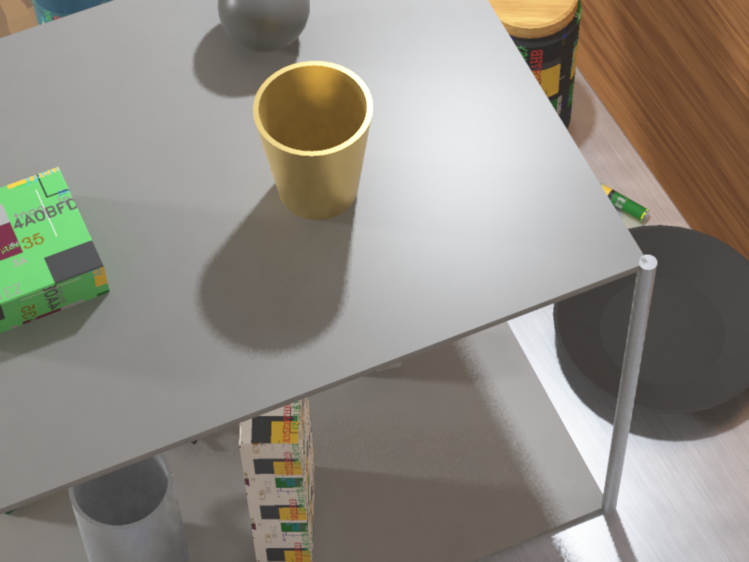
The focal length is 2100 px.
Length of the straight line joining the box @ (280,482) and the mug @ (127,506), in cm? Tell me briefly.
Estimated: 16 centimeters.
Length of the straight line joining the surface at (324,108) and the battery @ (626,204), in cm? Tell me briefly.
Estimated: 44 centimeters.
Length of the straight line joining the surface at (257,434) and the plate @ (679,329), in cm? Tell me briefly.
Estimated: 40 centimeters.
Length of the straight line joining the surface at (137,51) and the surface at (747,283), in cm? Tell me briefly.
Estimated: 51 centimeters.
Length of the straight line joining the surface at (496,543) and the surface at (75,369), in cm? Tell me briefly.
Estimated: 39 centimeters.
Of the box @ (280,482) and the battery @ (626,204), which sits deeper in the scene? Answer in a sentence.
The battery is deeper.
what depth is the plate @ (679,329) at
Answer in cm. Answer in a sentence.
The camera is 155 centimeters from the plate @ (679,329).
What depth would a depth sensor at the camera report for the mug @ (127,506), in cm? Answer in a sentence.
The depth is 145 centimeters.
